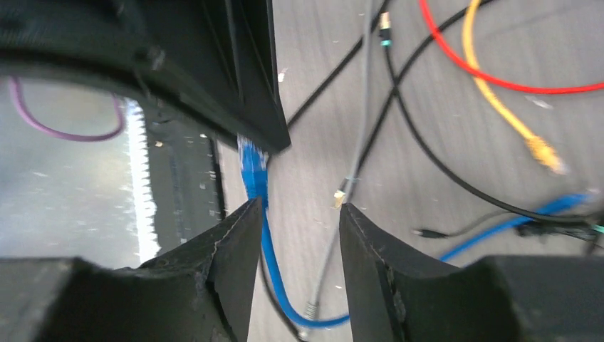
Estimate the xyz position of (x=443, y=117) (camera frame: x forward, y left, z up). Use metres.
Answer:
(0.344, -0.157, 0.062)

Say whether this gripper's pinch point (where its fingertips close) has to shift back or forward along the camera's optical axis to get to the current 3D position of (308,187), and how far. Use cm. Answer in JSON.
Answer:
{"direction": "forward", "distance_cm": 22.9}

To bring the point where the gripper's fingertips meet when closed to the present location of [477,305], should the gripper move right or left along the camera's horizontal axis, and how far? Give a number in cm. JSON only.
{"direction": "right", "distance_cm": 2.4}

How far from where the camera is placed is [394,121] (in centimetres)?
35.8

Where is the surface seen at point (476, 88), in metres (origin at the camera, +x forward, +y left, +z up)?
(0.338, -0.191, 0.092)

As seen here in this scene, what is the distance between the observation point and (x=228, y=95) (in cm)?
13.3

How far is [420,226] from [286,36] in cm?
29.1

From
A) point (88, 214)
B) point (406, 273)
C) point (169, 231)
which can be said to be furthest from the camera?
point (88, 214)

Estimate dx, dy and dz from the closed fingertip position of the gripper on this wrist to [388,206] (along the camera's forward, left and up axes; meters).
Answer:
(0.201, -0.100, -0.023)

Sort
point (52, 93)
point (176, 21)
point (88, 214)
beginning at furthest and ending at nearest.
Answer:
1. point (52, 93)
2. point (88, 214)
3. point (176, 21)

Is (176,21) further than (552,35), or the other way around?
(552,35)

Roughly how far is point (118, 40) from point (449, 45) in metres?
0.357

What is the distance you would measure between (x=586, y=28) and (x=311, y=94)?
29.4cm

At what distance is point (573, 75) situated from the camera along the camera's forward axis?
1.030ft

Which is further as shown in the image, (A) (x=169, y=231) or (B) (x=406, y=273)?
(A) (x=169, y=231)

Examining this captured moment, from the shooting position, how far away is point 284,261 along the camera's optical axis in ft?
1.238

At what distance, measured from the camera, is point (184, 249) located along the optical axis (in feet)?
0.286

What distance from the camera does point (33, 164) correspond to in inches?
19.97

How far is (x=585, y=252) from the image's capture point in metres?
0.297

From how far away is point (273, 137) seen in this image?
15.4 centimetres

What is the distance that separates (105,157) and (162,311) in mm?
499

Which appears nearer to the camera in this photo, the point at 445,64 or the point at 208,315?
the point at 208,315

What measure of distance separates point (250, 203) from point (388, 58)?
0.974 ft

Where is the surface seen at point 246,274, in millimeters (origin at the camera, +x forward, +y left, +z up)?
(112, 21, -37)

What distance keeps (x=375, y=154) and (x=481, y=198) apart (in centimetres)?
12.1

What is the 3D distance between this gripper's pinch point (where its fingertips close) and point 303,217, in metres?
0.230

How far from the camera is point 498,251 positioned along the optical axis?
31.7 cm
